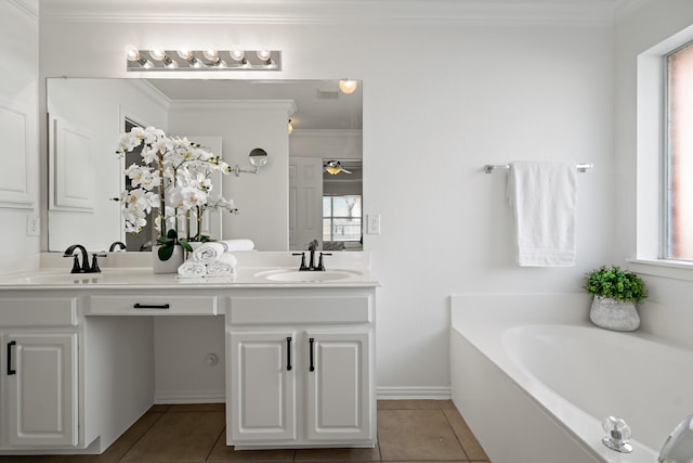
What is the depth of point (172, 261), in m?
2.032
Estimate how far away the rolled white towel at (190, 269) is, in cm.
183.0
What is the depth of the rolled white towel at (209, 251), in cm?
187.3
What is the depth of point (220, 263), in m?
1.873
